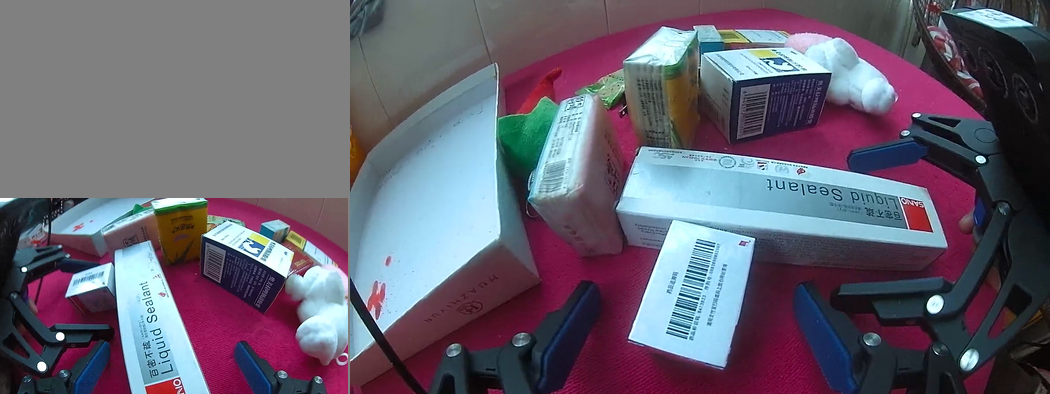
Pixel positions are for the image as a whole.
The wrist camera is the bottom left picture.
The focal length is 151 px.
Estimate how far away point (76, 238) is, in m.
0.188
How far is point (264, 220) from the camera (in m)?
0.251
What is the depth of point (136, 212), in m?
0.195
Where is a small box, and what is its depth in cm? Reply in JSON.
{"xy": [90, 288], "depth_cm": 12.3}
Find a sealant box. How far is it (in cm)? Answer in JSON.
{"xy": [154, 327], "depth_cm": 9.9}
